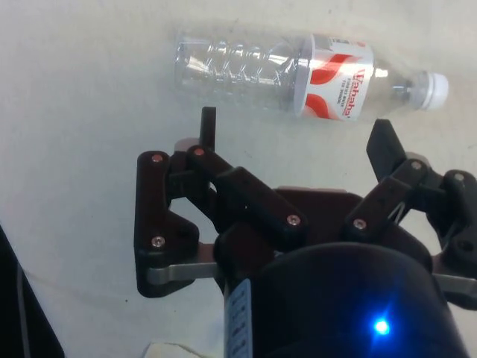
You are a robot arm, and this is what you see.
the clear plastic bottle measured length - 0.224 meters
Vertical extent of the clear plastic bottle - 0.061 meters
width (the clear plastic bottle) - 0.064 meters
